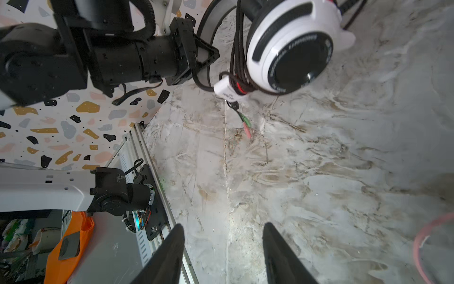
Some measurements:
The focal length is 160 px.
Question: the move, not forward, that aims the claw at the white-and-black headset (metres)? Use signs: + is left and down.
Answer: -0.067, -0.103

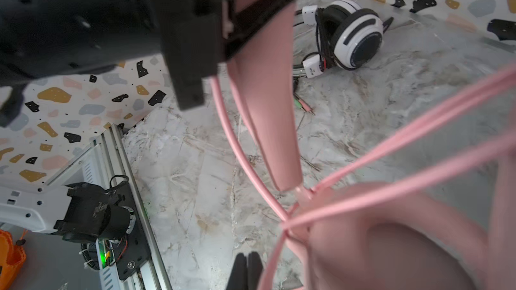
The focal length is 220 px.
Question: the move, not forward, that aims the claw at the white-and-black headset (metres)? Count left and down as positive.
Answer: -0.192, -0.083

